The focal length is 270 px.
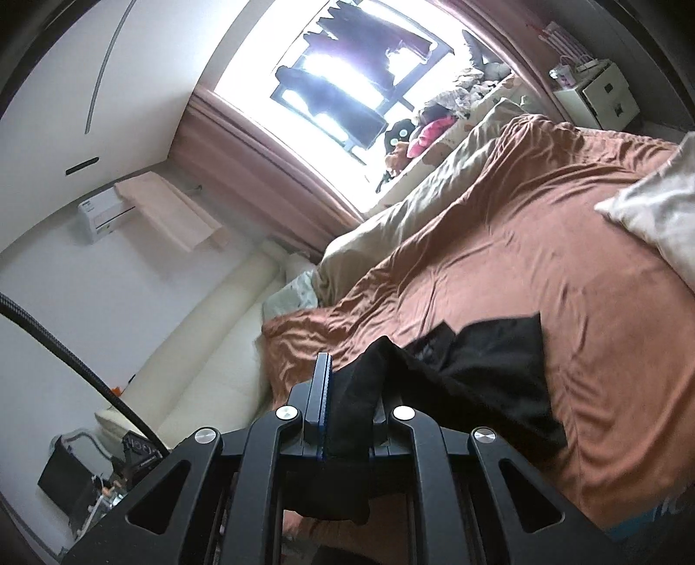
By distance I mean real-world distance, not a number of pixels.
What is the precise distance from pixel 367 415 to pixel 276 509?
0.143 ft

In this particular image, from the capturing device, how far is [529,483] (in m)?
0.043

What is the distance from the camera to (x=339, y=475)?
0.072 metres

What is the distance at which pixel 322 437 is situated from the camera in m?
0.072

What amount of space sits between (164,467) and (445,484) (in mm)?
70

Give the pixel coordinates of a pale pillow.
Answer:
[656,212]

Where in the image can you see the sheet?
(543, 225)

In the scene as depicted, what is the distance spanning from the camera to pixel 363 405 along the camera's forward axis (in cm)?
8.5

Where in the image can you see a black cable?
(74, 360)

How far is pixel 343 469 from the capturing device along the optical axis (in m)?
0.071

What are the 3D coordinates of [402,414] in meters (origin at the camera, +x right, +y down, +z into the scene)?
(0.018, 0.038, 0.077)

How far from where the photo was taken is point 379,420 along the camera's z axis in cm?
7.9

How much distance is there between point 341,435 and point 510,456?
5.2 centimetres

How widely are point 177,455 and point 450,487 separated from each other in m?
0.070

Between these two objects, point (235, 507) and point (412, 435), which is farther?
point (412, 435)

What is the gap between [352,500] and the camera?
77mm

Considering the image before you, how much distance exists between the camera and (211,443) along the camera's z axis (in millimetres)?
61

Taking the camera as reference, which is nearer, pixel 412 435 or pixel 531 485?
pixel 531 485

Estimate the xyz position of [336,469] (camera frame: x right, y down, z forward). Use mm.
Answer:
(-2, 55, 72)
